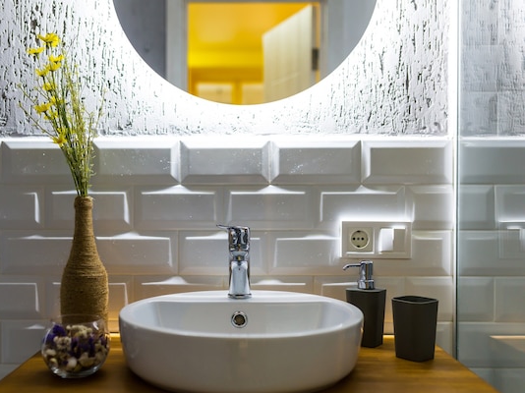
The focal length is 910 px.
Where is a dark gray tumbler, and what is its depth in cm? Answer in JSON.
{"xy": [415, 327], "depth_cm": 169.7}
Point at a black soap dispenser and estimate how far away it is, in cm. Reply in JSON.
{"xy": [369, 304], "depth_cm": 177.9}
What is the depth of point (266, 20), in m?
1.945
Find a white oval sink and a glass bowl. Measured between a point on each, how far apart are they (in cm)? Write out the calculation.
White oval sink: pixel (241, 342), depth: about 146.8 cm
Glass bowl: pixel (76, 345), depth: about 158.5 cm
Difference across the image: about 28.7 cm
Depth difference = 158.5 - 146.8 = 11.7 cm
Total distance = sqrt(difference across the image^2 + depth difference^2) = sqrt(28.7^2 + 11.7^2) = 31.0 cm
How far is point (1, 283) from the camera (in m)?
1.932
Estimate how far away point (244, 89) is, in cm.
194.8
